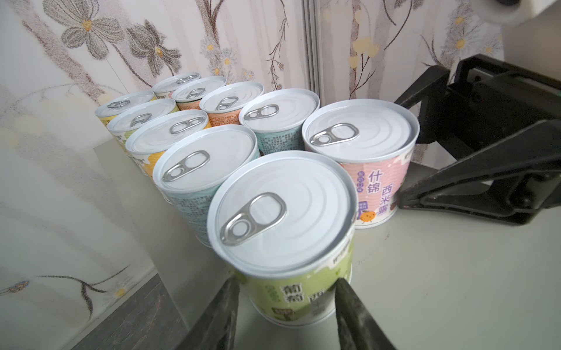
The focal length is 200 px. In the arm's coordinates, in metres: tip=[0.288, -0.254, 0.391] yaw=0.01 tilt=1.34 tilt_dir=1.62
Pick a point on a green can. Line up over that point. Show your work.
Green can: at (283, 208)
Where the gripper would land: (285, 285)
Gap right in the picture ≈ 0.003 m
Gap up in the picture ≈ 0.024 m
Picture right, in the arm's axes = (cos(yaw), sin(yaw)) = (cos(0.01), sin(0.01)) = (1.000, 0.010)
Picture up, in the arm's axes = (-sin(yaw), cos(yaw)) = (-0.010, 1.000)
Move = gap right × picture right + gap up × picture up = 0.003 × (1.000, 0.010) + 0.024 × (-0.010, 1.000) = (0.003, 0.024) m
New position = tip + move = (0.288, -0.254) + (0.003, 0.024) = (0.291, -0.230) m
Distance to move = √(0.003² + 0.024²) = 0.024 m
Lined up before the move (within 0.02 m)? 0.024 ≥ 0.02, so no
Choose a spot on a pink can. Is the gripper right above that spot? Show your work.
Pink can: at (365, 133)
Where the gripper would land: (285, 285)
Gap right in the picture ≈ 0.059 m
Gap up in the picture ≈ 0.075 m
Picture right, in the arm's axes = (cos(yaw), sin(yaw)) = (cos(0.01), sin(0.01)) = (1.000, 0.010)
Picture up, in the arm's axes = (-sin(yaw), cos(yaw)) = (-0.010, 1.000)
Move = gap right × picture right + gap up × picture up = 0.059 × (1.000, 0.010) + 0.075 × (-0.010, 1.000) = (0.058, 0.076) m
New position = tip + move = (0.288, -0.254) + (0.058, 0.076) = (0.346, -0.178) m
Distance to move = √(0.058² + 0.076²) = 0.096 m
Lined up (within 0.02 m)? 0.096 ≥ 0.02, so no
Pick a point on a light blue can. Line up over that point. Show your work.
Light blue can: at (275, 114)
Where the gripper would land: (285, 285)
Gap right in the picture ≈ -0.004 m
Gap up in the picture ≈ 0.125 m
Picture right, in the arm's axes = (cos(yaw), sin(yaw)) = (cos(0.01), sin(0.01)) = (1.000, 0.010)
Picture up, in the arm's axes = (-sin(yaw), cos(yaw)) = (-0.010, 1.000)
Move = gap right × picture right + gap up × picture up = -0.004 × (1.000, 0.010) + 0.125 × (-0.010, 1.000) = (-0.005, 0.125) m
New position = tip + move = (0.288, -0.254) + (-0.005, 0.125) = (0.283, -0.129) m
Distance to move = √((-0.005)² + 0.125²) = 0.125 m
Lined up before the move (within 0.02 m)? 0.125 ≥ 0.02, so no
